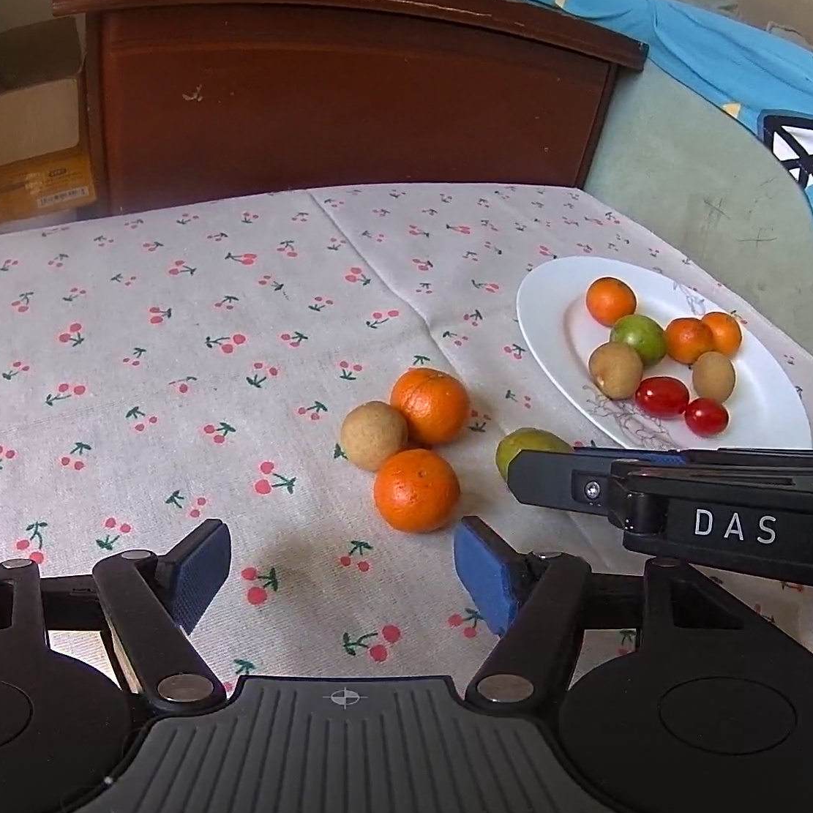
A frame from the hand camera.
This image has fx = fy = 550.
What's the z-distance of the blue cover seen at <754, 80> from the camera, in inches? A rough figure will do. 11 in
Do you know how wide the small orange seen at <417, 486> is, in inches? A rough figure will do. 1 in
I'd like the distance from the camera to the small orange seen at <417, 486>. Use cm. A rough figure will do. 18 cm
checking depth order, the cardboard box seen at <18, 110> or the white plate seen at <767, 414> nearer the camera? The white plate
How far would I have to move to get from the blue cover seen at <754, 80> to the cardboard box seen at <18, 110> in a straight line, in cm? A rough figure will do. 62 cm
